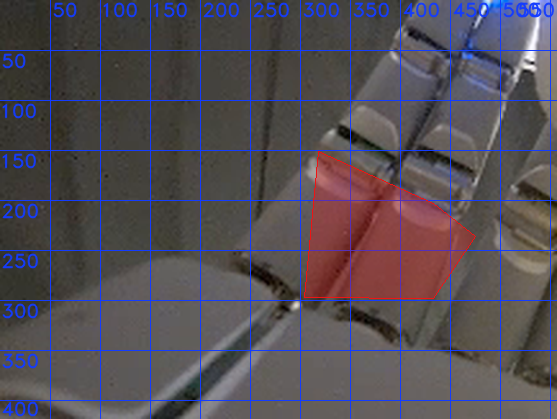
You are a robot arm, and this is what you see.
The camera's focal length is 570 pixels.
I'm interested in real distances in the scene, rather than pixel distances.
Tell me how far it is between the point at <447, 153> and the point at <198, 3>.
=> 20.0 inches
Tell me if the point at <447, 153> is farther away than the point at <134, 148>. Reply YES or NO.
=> NO.
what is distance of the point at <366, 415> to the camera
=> Around 2.5 inches.
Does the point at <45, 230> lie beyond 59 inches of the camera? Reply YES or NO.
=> NO.
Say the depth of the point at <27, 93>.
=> That's 22.8 inches.
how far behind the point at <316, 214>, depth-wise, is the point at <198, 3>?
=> Looks like 18.9 inches.
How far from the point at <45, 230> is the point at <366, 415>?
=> Close to 24.2 inches.
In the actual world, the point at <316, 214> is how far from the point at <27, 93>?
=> 20.7 inches
